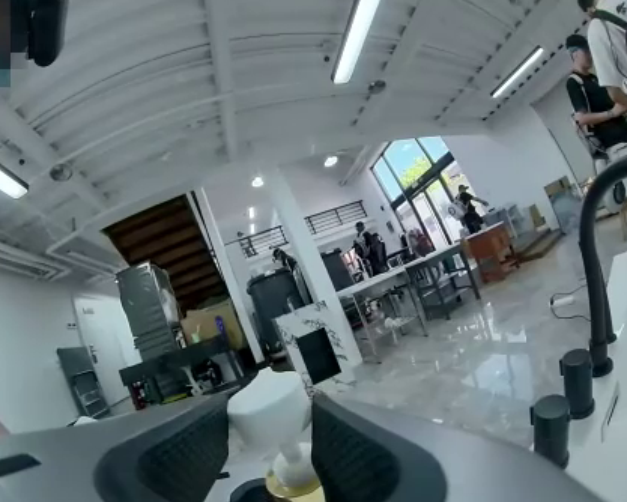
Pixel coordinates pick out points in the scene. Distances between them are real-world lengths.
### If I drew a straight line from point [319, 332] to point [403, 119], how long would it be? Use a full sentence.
Point [319, 332] and point [403, 119] sit about 3.60m from each other.

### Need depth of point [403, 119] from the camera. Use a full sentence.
Point [403, 119] is at a depth of 3.51m.

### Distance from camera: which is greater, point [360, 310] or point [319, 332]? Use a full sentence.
For point [360, 310] versus point [319, 332], the deeper object is point [360, 310].

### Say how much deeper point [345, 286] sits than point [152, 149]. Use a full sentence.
Taking point [152, 149] as the reference, point [345, 286] is farther away by 0.82m.

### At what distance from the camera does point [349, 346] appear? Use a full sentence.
The depth of point [349, 346] is 2.22m.

